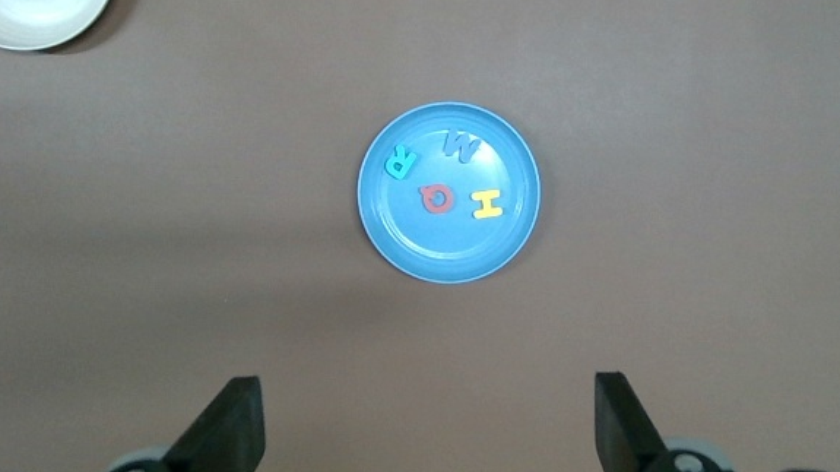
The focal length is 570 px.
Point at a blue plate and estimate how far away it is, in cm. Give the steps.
Location: (450, 174)
Edges: (358, 192), (539, 192)
Apparent span = 539 − 358 = 181 px
True span ≈ 19.7 cm
Depth = focal length × true span ÷ apparent span = 570 × 19.7 ÷ 181 = 62.0 cm
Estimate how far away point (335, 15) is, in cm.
62.6
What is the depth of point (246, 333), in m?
0.641
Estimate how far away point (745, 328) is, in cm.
65.1
